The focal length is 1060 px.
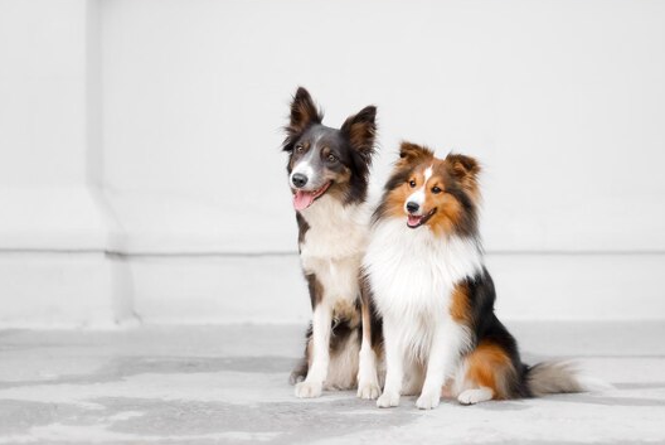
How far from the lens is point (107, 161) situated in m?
6.98

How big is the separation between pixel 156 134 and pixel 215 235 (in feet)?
2.57

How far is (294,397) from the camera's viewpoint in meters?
4.06

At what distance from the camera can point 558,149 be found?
6.90 metres

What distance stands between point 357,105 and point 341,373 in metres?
2.96

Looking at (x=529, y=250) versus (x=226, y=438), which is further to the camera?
(x=529, y=250)

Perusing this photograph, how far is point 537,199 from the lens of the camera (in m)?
6.90

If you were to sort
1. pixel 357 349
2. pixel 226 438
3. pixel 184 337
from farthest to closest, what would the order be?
pixel 184 337 → pixel 357 349 → pixel 226 438

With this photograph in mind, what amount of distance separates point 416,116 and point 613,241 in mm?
1501

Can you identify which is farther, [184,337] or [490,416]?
[184,337]

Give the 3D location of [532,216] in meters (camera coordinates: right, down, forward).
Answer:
(1.29, -0.04, 6.86)

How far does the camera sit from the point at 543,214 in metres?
6.86

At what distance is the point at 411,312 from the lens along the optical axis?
393cm

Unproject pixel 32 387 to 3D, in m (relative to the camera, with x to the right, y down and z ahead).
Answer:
(-1.21, 0.67, 4.30)

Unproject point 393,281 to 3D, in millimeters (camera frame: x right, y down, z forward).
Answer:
(227, 220, 3939)

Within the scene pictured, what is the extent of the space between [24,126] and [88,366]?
225 cm

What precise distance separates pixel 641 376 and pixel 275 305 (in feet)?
9.03

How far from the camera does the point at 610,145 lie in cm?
689

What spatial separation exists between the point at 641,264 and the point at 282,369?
2.90 metres

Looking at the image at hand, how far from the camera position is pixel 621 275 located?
6785 millimetres

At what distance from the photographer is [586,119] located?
6895 mm

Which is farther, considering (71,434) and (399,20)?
(399,20)

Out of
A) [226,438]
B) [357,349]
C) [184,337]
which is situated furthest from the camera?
[184,337]
